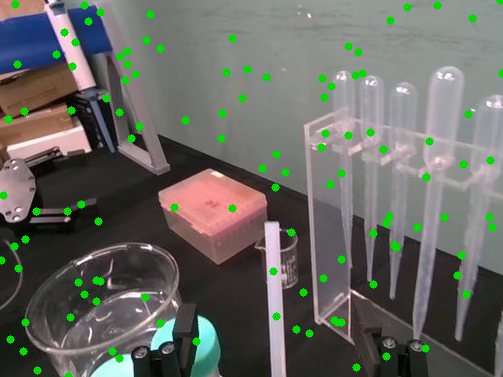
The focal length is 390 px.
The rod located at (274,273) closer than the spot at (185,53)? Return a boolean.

true

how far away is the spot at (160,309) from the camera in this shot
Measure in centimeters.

22.5 cm

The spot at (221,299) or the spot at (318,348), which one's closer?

the spot at (318,348)

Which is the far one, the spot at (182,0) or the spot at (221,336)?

the spot at (182,0)

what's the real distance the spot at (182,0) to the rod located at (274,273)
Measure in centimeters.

101.8 cm

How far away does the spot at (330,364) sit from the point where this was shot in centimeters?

30.9 cm

